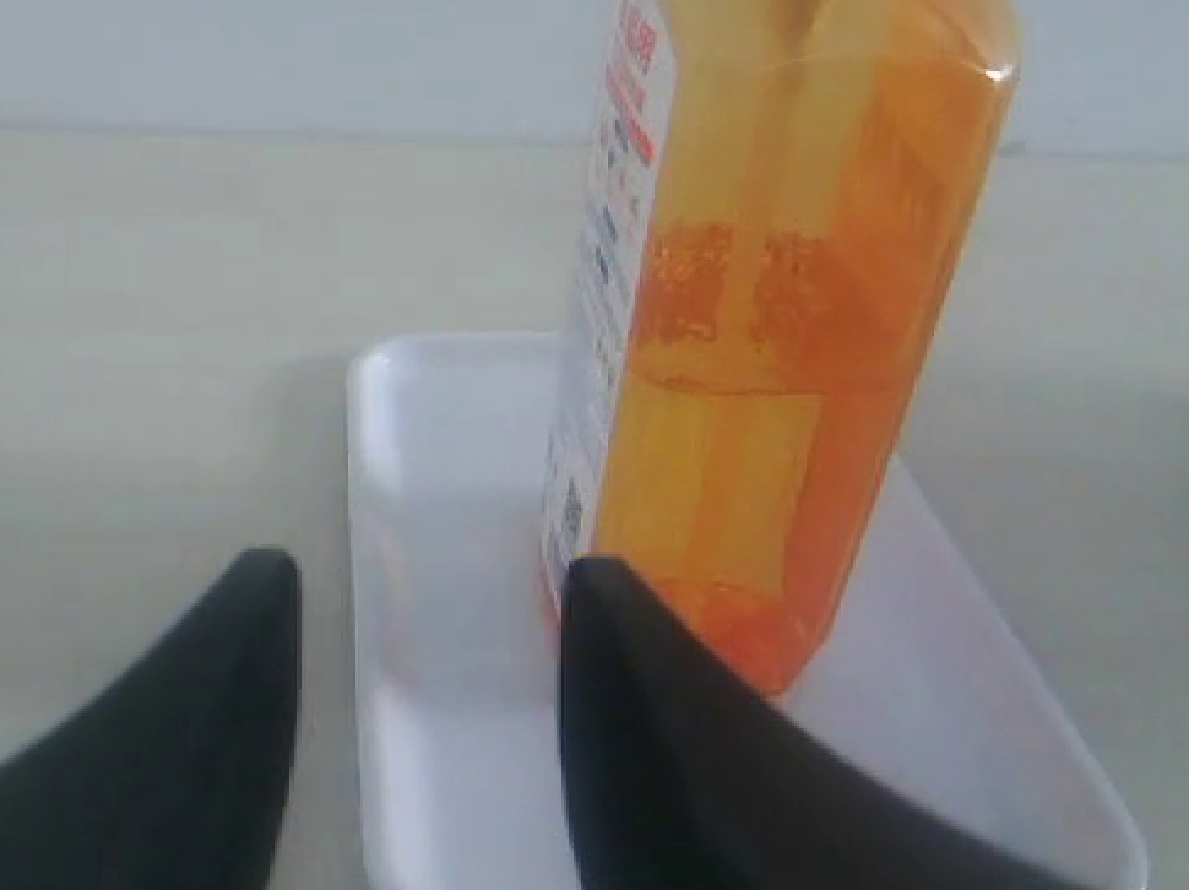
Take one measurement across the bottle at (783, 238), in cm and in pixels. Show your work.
Physical size ≈ 9.3 cm
Edge pixels: (589, 177), (944, 290)
Apparent size = √((944 - 589)² + (290 - 177)²) = 373 px
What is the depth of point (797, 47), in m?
0.25
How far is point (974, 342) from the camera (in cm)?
52.7
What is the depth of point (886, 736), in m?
0.34
